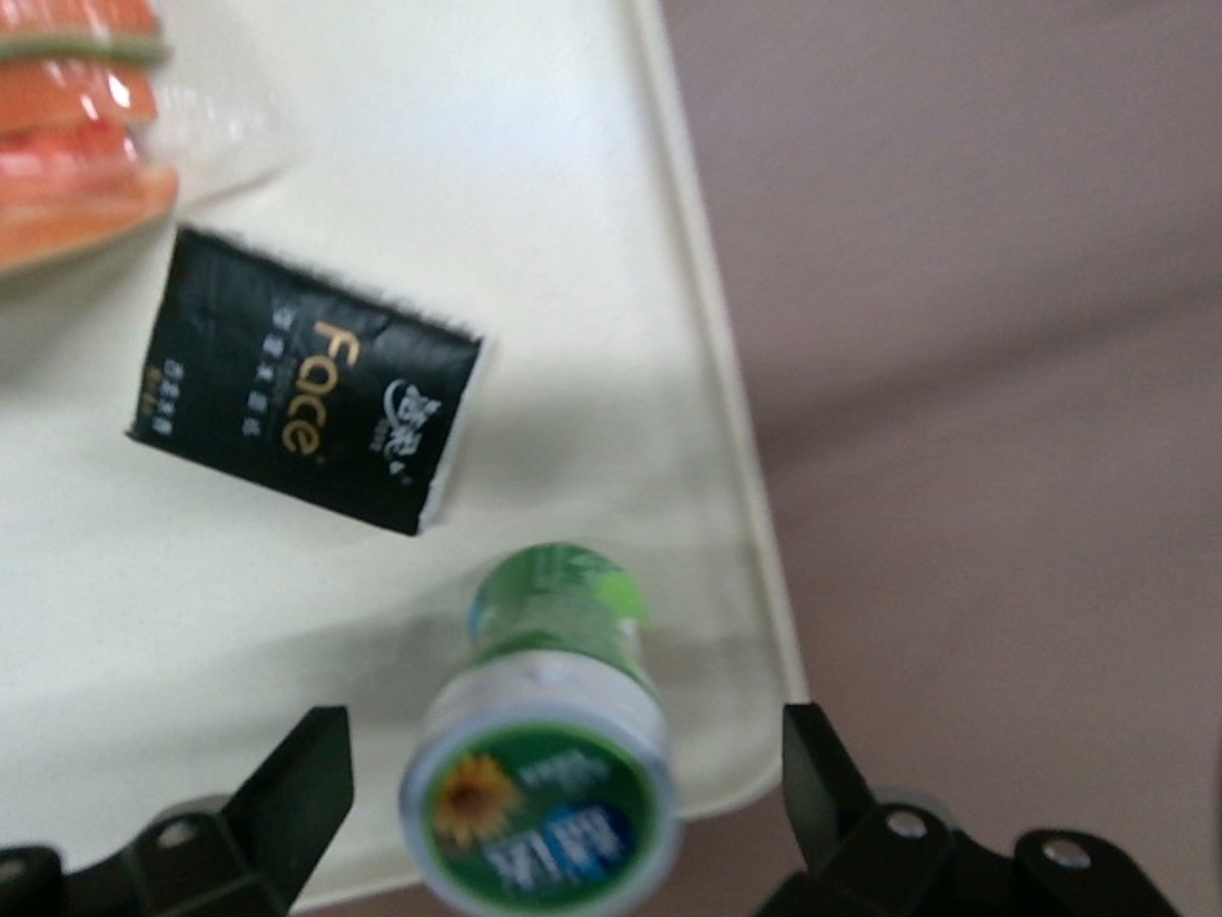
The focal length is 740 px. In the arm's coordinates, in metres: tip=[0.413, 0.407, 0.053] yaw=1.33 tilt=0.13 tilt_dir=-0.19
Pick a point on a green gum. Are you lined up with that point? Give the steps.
Green gum: at (545, 767)
Going straight down, the gripper lands at: (573, 712)
Offset right in the picture ≈ -0.004 m
Offset up in the picture ≈ 0.002 m
Picture right, in the arm's axes = (cos(yaw), sin(yaw)) = (cos(1.33), sin(1.33)) = (0.238, 0.971)
Picture up, in the arm's axes = (-sin(yaw), cos(yaw)) = (-0.971, 0.238)
Move = offset right × picture right + offset up × picture up = -0.004 × (0.238, 0.971) + 0.002 × (-0.971, 0.238) = (-0.003, -0.003) m
New position = tip + move = (0.413, 0.407) + (-0.003, -0.003) = (0.410, 0.404) m
Distance to move = √((-0.003)² + (-0.003)²) = 0.004 m
Lined up (within 0.02 m)? 0.004 < 0.02, so yes
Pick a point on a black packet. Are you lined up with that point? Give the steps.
Black packet: at (308, 405)
Going straight down, the gripper lands at: (573, 712)
Offset right in the picture ≈ -0.060 m
Offset up in the picture ≈ 0.061 m
Picture right, in the arm's axes = (cos(yaw), sin(yaw)) = (cos(1.33), sin(1.33)) = (0.238, 0.971)
Picture up, in the arm's axes = (-sin(yaw), cos(yaw)) = (-0.971, 0.238)
Move = offset right × picture right + offset up × picture up = -0.060 × (0.238, 0.971) + 0.061 × (-0.971, 0.238) = (-0.074, -0.044) m
New position = tip + move = (0.413, 0.407) + (-0.074, -0.044) = (0.339, 0.363) m
Distance to move = √((-0.074)² + (-0.044)²) = 0.086 m
Lined up (within 0.02 m)? 0.086 ≥ 0.02, so no
